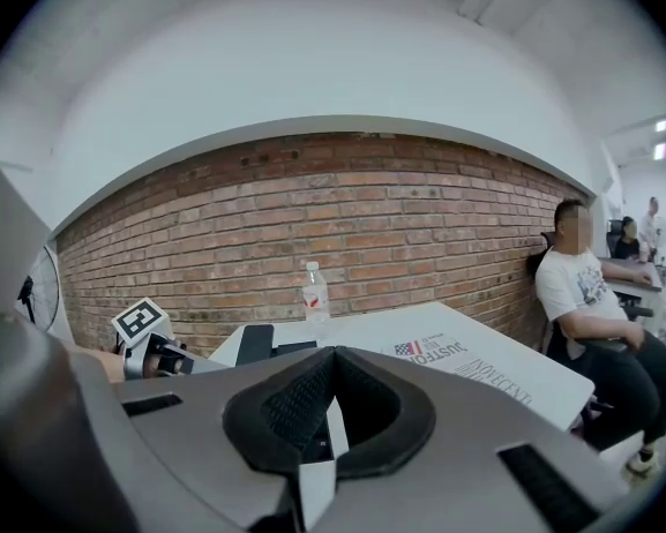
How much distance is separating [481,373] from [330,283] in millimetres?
512

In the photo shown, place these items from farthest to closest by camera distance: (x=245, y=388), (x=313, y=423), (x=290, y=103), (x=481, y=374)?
(x=290, y=103)
(x=481, y=374)
(x=313, y=423)
(x=245, y=388)

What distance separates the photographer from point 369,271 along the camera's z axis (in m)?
0.644

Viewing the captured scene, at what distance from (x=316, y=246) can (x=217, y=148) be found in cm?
54.2

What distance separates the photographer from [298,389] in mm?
71

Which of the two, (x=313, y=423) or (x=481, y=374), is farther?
(x=481, y=374)

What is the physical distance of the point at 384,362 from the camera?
8.6 cm

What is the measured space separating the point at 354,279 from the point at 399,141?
1.945ft

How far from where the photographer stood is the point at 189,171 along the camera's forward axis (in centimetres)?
56.0

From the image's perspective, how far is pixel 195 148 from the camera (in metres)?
0.468

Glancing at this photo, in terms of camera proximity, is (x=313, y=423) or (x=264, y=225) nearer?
(x=313, y=423)

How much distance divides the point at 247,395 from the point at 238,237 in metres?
0.657

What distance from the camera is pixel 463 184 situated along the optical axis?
0.626m

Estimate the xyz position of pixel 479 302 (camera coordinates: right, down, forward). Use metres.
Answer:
(0.708, 0.180, 0.693)

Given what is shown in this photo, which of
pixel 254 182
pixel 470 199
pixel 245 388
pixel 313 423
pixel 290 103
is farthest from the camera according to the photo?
pixel 470 199

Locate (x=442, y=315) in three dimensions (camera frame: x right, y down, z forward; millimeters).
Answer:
(383, 174, 543)

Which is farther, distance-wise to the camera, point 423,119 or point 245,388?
point 423,119

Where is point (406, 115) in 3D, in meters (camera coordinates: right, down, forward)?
(0.248, -0.506, 0.449)

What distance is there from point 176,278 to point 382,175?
95.3 centimetres

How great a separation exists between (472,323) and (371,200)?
21.32 inches

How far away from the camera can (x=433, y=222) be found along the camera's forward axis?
0.638 metres

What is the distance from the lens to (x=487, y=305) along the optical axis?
27.50 inches

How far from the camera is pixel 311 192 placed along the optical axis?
1.974 ft
